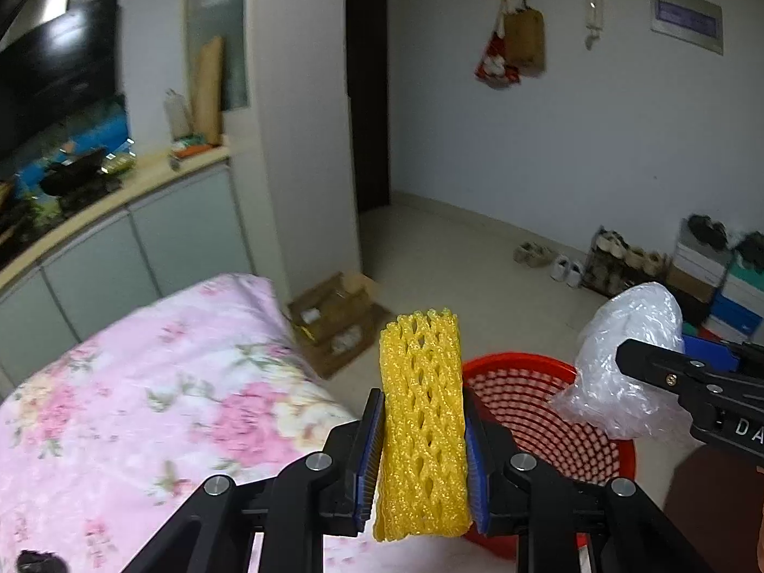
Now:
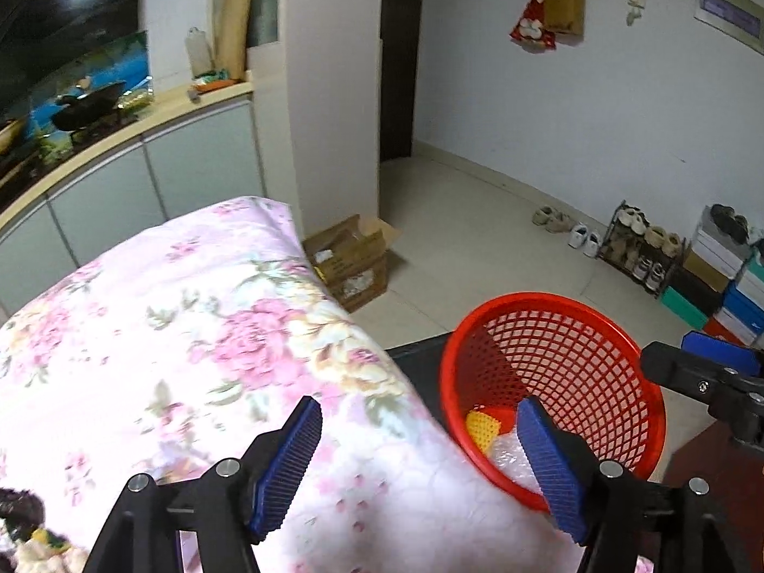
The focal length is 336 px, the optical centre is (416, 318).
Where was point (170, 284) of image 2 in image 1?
[165, 367]
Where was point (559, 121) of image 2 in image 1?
[530, 156]
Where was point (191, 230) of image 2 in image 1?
[180, 312]
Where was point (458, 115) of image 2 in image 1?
[432, 159]
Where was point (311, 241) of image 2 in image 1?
[297, 303]
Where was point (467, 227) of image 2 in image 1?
[449, 272]
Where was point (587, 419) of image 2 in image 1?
[569, 465]
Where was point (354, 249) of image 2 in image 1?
[340, 307]
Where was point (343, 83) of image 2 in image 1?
[315, 144]
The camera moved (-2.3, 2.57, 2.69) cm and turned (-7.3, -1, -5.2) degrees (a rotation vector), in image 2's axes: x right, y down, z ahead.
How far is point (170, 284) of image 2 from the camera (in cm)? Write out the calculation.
In image 1: (165, 367)
Lens distortion: too large to triangulate
Depth by eye ~ 26.4 cm
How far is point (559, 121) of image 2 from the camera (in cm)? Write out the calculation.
In image 1: (530, 156)
Lens distortion: too large to triangulate
Depth by eye ~ 147.3 cm
